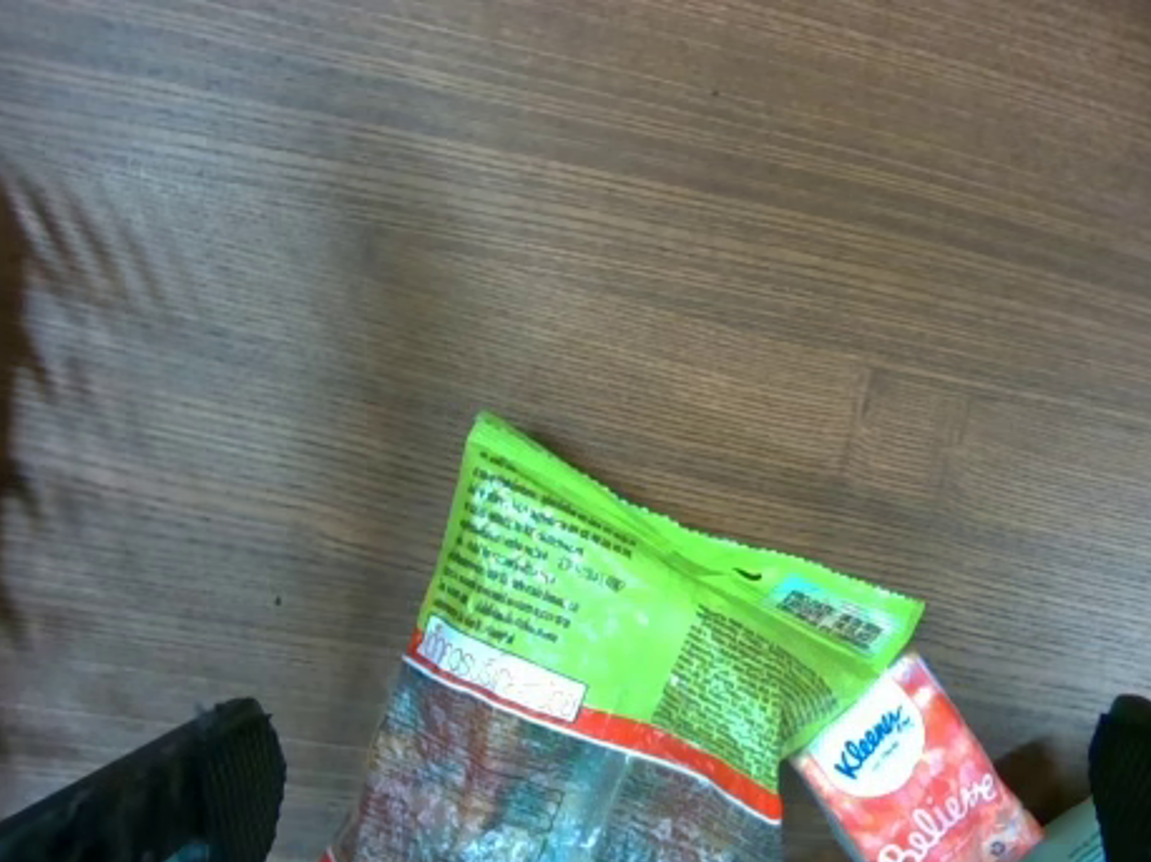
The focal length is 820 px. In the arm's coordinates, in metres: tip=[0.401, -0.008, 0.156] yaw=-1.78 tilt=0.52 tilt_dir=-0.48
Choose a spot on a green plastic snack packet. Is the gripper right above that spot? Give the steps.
Green plastic snack packet: at (634, 657)
Where the gripper would land: (615, 596)
Error right in the image ≈ 0.005 m
Error up in the image ≈ -0.016 m
Image right, in the arm's axes = (cos(yaw), sin(yaw)) = (cos(-1.78), sin(-1.78)) = (-0.208, -0.978)
Image up, in the arm's axes = (-sin(yaw), cos(yaw)) = (0.978, -0.208)
Move = error right × image right + error up × image up = 0.005 × (-0.208, -0.978) + (-0.016) × (0.978, -0.208) = (-0.017, -0.002) m
Goal = tip + move = (0.401, -0.008) + (-0.017, -0.002) = (0.384, -0.010) m
Length of the move = √((-0.017)² + (-0.002)²) = 0.017 m
Lined up (within 0.02 m)? 0.017 < 0.02, so yes
